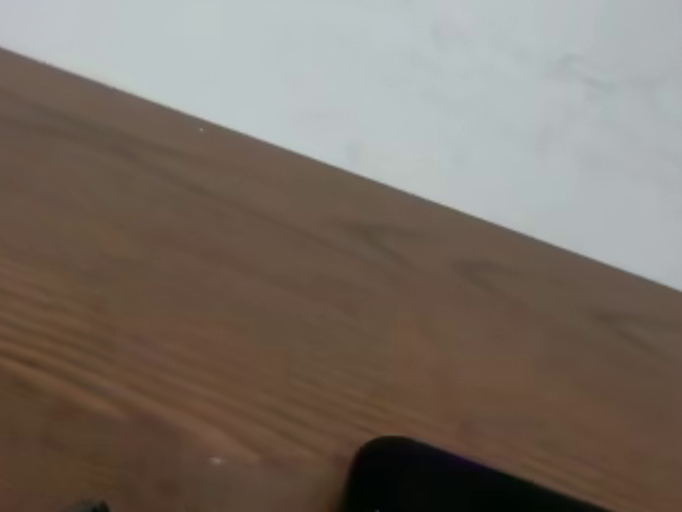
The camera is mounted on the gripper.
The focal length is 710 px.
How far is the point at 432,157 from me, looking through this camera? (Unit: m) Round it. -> 0.59 m
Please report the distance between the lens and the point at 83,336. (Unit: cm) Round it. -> 35 cm
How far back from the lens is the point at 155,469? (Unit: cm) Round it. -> 30 cm
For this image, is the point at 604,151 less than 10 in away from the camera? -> no
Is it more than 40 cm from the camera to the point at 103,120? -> yes
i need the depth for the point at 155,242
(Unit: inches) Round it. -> 17 in
